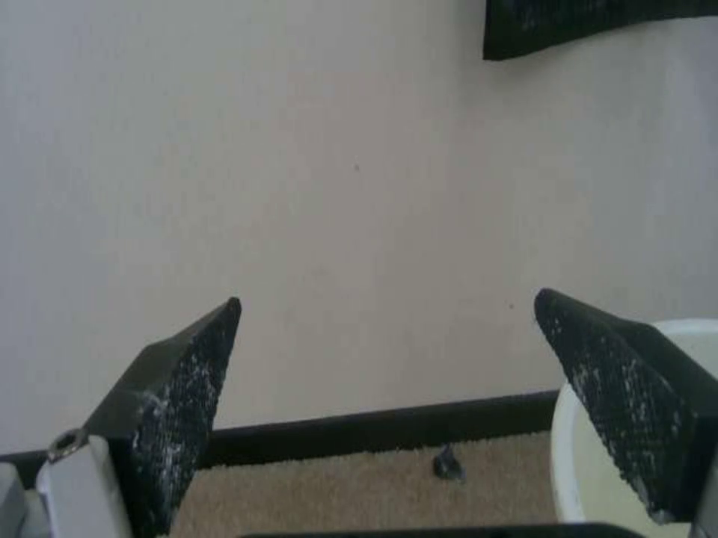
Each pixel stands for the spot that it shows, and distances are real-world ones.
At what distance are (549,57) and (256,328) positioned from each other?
418mm

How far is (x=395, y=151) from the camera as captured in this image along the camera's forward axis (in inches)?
16.02

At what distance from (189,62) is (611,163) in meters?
0.470

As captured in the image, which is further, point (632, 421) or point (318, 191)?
point (318, 191)

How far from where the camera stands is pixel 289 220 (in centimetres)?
43.5

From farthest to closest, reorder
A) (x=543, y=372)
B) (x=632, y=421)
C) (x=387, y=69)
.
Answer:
(x=543, y=372)
(x=387, y=69)
(x=632, y=421)

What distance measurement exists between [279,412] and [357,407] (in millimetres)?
117

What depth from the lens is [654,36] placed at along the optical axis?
1.207 feet

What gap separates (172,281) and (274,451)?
9.74 inches

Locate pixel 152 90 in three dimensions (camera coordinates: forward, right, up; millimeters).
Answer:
(379, -215, 146)

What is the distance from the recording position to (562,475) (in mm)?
173

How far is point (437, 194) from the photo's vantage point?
16.76 inches

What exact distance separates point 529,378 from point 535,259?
0.467 feet

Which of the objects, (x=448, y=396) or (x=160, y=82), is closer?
(x=160, y=82)

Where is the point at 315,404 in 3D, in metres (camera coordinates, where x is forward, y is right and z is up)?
(0.537, -0.062, -0.142)

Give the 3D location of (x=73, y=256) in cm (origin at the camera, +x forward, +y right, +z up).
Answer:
(44.6, -35.0, 1.8)

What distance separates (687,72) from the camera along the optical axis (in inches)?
14.94

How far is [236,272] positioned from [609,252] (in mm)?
467

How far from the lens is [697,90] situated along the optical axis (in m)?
0.386

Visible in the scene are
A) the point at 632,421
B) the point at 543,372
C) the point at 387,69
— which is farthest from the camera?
the point at 543,372

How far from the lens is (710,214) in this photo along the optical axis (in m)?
0.434

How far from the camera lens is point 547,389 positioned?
52.6 cm
